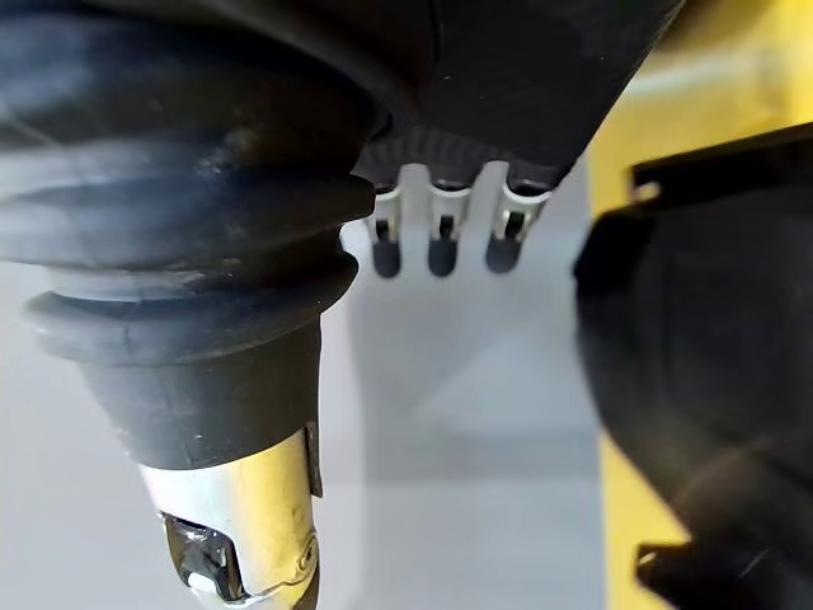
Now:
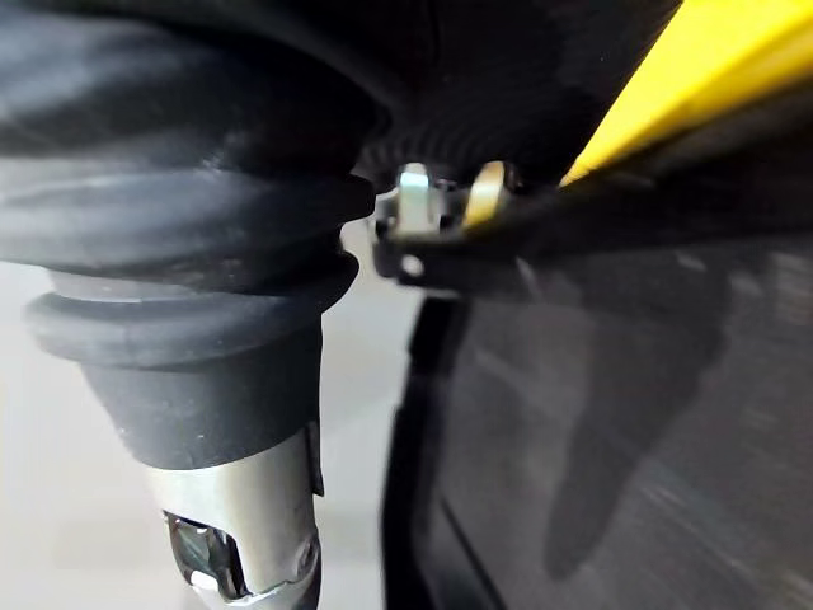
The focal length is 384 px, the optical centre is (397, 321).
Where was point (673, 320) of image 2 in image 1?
out of view
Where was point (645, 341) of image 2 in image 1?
out of view
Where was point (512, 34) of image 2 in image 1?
on the gripper
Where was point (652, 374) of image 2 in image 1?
out of view
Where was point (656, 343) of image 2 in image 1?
out of view
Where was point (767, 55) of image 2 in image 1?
out of view
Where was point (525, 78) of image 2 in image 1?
on the gripper
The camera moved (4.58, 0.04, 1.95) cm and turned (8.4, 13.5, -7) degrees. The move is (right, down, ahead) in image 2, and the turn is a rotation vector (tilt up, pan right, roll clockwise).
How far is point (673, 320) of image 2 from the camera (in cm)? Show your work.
In image 1: out of view, so can't triangulate
Estimated depth: about 6.3 cm
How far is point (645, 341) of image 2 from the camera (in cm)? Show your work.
In image 1: out of view, so can't triangulate
Estimated depth: about 6.8 cm
